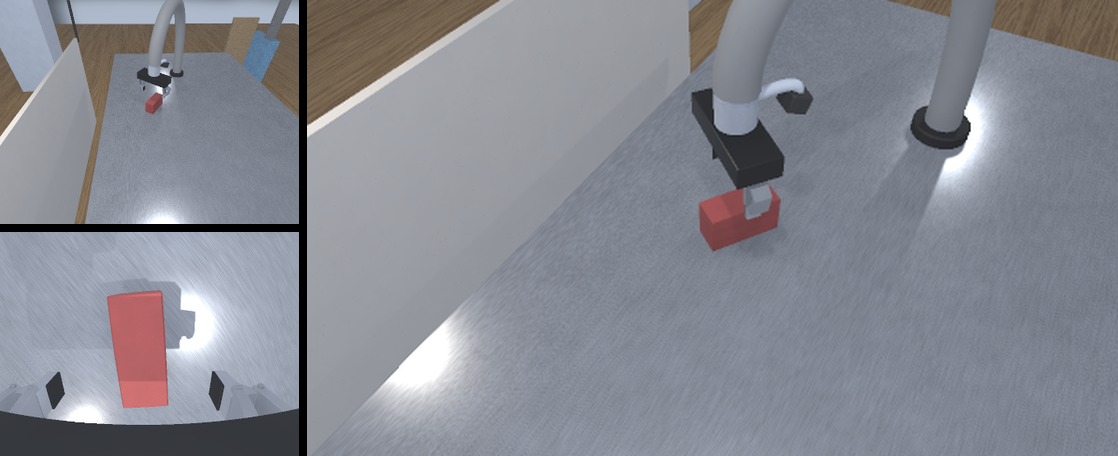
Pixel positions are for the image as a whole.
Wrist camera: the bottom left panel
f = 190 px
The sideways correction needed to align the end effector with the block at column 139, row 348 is 0.1 in right.
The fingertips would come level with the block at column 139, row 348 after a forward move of 1.2 in.
